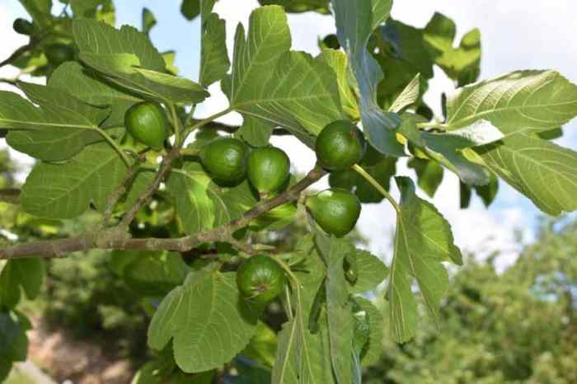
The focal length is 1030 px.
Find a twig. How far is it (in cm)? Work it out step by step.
Position in the image: (152, 186)
Edge pixels: (124, 226), (179, 147)
Size in pixels = √((179 − 124)² + (226 − 147)²) = 96 px
Real size ≈ 7.7 cm
Depth = focal length × real size ÷ size in pixels = 1030 × 7.7 ÷ 96 = 82.6 cm
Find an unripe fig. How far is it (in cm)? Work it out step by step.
Position in the image: (335, 210)
Edge pixels: (307, 199), (358, 219)
Size in pixels = √((358 − 307)² + (219 − 199)²) = 55 px
Real size ≈ 4.2 cm
Depth = focal length × real size ÷ size in pixels = 1030 × 4.2 ÷ 55 = 78.7 cm
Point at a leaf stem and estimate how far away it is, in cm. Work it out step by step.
Position in the image: (377, 186)
Edge pixels: (354, 165), (400, 209)
Size in pixels = √((400 − 354)² + (209 − 165)²) = 64 px
Real size ≈ 4.8 cm
Depth = focal length × real size ÷ size in pixels = 1030 × 4.8 ÷ 64 = 77.2 cm
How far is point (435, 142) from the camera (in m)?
0.667
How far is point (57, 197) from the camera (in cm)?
92.2
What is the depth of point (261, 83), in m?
0.754
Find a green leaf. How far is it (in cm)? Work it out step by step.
Position in the image: (417, 261)
Edge pixels: (407, 340), (412, 182)
Size in pixels = √((412 − 407)² + (340 − 182)²) = 158 px
Real size ≈ 11.9 cm
Depth = focal length × real size ÷ size in pixels = 1030 × 11.9 ÷ 158 = 77.6 cm
